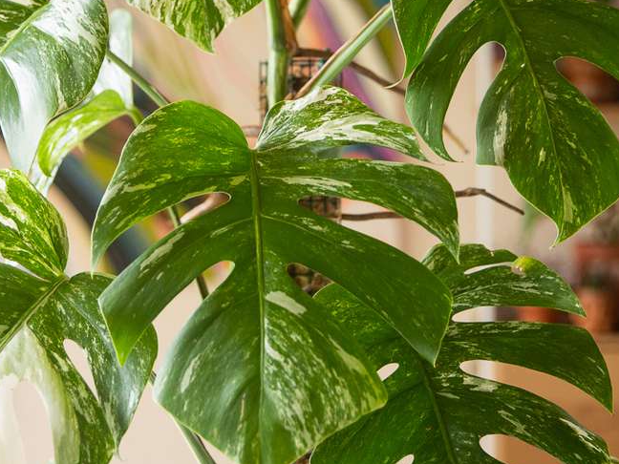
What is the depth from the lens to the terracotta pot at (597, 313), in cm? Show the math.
Opposite edges: (594, 287), (594, 335)
Actual size across the view ≈ 10.8 cm
Apparent size = 335 − 287 = 48 px
Focal length ≈ 1170 px
Depth = focal length × actual size ÷ apparent size = 1170 × 10.8 ÷ 48 = 263.2 cm
